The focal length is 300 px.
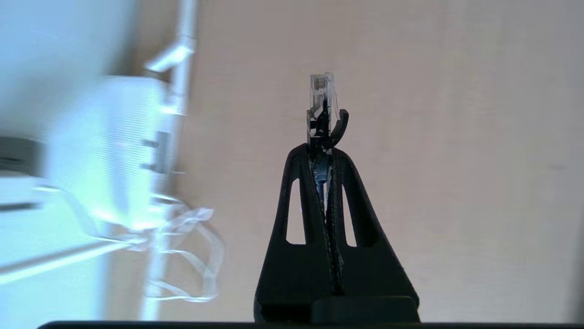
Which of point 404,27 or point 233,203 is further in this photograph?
point 233,203

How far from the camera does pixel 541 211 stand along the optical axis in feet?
0.783

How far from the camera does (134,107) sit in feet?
1.286

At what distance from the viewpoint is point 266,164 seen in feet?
1.136

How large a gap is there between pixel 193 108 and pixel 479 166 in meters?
0.323

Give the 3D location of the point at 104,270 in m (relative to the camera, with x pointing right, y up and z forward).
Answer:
(-0.290, -0.159, 0.464)

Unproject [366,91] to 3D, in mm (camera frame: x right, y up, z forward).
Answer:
(76, 77, 297)

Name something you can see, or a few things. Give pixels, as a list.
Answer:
- ethernet cable (322,120)

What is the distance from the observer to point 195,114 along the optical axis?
382 mm

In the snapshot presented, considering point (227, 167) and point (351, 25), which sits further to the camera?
point (227, 167)

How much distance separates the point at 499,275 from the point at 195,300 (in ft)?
1.129

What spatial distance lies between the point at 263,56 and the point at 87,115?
0.258 meters

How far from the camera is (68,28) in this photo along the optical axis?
0.371m

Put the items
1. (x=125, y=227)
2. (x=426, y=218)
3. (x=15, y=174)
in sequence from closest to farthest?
1. (x=426, y=218)
2. (x=15, y=174)
3. (x=125, y=227)

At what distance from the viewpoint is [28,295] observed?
0.384 metres

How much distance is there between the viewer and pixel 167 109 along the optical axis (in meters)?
0.379

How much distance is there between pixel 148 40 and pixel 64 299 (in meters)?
0.384

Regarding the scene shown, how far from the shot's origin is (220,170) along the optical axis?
1.220 ft
